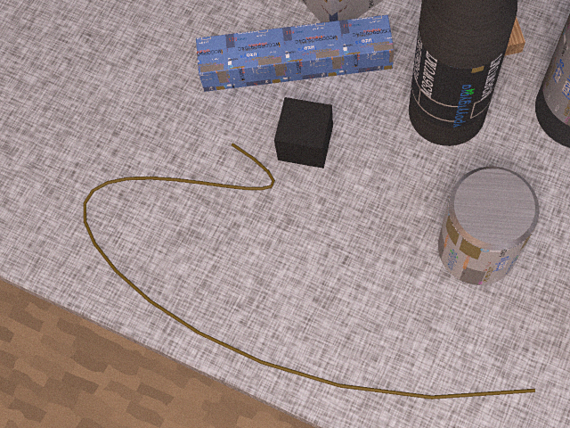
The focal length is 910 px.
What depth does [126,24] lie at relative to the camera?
0.953 meters

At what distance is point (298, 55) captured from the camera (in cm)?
88.3

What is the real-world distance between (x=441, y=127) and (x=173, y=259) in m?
0.281

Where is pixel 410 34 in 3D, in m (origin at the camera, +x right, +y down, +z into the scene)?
(0.128, -0.184, 0.926)

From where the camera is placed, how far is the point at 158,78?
3.044ft

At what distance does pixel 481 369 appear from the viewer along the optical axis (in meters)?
0.801

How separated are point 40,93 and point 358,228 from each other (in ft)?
1.161

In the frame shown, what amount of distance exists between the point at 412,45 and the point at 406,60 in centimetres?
1.8

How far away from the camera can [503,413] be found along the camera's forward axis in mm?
786

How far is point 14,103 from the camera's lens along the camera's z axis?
3.047ft

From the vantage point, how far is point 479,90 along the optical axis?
780 millimetres

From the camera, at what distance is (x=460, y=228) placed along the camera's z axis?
28.90 inches

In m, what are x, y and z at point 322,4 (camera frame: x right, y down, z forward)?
(0.038, -0.207, 0.899)

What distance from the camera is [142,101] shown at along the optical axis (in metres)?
0.920

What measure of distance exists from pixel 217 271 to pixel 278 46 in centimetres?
22.7

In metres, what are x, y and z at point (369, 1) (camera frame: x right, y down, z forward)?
(0.086, -0.217, 0.923)

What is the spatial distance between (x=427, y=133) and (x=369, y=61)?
0.094 metres
